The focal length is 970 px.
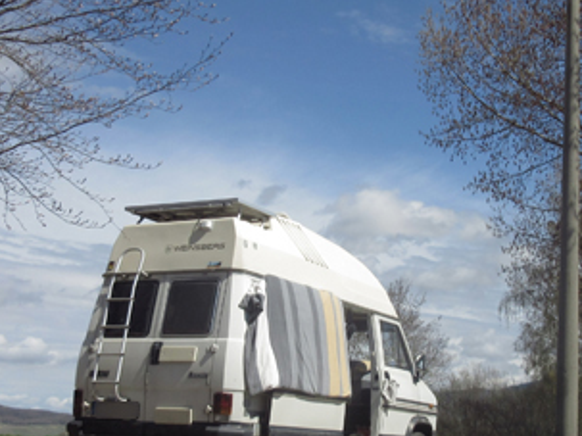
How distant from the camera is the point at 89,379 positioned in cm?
1141

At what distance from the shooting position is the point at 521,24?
88.2ft

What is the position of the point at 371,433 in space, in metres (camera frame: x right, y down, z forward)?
(1.07, 2.86, 12.78)

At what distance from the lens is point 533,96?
26524 millimetres

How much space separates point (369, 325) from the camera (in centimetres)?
1364

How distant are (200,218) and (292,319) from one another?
1635 mm

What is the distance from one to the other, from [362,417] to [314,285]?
80.9 inches

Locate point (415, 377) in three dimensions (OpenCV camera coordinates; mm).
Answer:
(1827, 2331, 14040)

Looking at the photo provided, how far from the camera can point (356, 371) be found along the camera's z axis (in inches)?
528

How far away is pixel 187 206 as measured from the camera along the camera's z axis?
11.6 m

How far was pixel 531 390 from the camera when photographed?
50427 millimetres

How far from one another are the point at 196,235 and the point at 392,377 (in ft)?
12.6

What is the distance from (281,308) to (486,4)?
59.4 ft

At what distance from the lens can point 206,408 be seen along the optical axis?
10.6 meters

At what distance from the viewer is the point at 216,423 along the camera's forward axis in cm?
1056

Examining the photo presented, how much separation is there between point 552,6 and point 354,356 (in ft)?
54.4

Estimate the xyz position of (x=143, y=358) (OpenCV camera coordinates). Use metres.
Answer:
(-1.65, 1.59, 11.07)
